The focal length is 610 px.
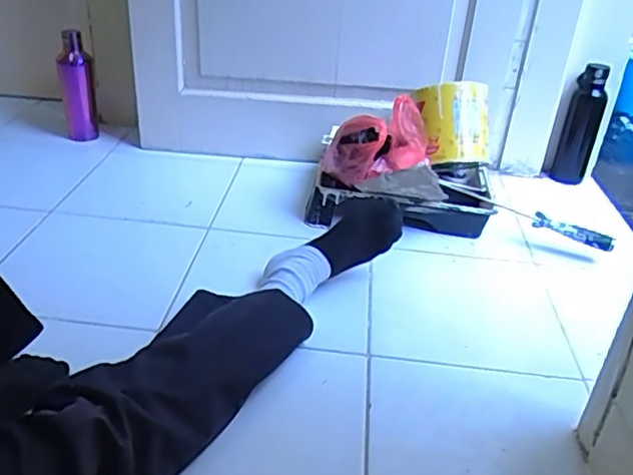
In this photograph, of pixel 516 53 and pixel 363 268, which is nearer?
pixel 363 268

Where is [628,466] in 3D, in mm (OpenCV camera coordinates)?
(332, 244, 653)

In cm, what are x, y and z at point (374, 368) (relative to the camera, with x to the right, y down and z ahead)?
(7.9, 17.9, 83.8)

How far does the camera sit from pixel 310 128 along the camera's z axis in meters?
1.35

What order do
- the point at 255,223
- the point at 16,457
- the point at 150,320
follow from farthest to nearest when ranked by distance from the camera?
1. the point at 255,223
2. the point at 150,320
3. the point at 16,457

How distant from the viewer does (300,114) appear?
4.424 feet

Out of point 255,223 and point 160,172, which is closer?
point 255,223

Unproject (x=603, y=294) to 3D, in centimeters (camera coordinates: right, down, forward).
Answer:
(51.2, 10.1, 109.5)

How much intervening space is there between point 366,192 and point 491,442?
51.3 centimetres

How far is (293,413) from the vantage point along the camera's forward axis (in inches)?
30.16

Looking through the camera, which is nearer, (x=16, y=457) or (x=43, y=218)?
(x=16, y=457)

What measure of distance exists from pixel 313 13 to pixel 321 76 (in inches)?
5.19

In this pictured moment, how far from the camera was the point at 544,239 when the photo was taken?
1.13 metres

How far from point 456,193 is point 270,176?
41.3 cm

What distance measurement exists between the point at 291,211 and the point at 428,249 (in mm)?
273

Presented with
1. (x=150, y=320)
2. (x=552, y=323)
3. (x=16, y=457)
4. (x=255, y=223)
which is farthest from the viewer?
(x=255, y=223)

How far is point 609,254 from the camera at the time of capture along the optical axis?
3.561 feet

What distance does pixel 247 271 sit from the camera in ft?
3.48

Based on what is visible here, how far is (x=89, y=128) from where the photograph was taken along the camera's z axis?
1399 millimetres

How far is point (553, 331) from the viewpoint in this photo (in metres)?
0.94

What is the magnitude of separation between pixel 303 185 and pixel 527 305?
0.51m

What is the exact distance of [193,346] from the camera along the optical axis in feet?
2.50

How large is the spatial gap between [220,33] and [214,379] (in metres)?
0.87
